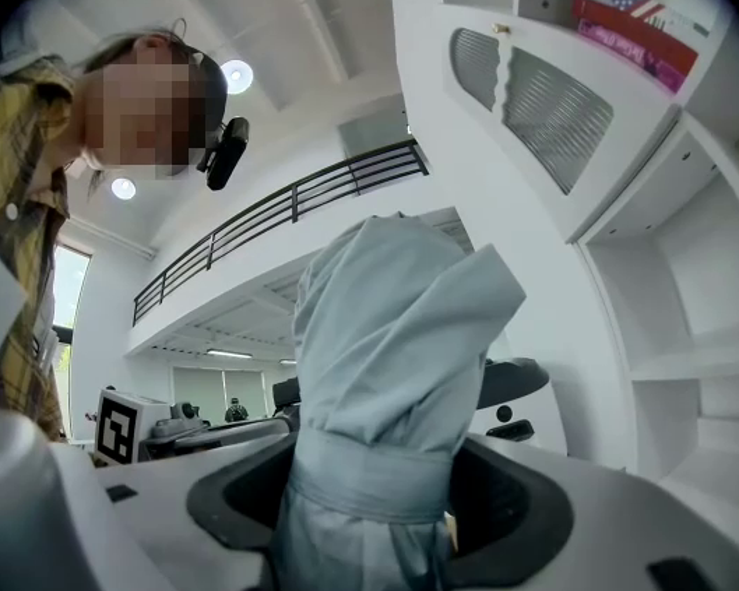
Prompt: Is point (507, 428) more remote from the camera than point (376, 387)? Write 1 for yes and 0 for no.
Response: 1

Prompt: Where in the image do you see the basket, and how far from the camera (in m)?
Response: not in this picture

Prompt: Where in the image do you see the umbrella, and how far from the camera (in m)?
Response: (386, 368), 0.071 meters

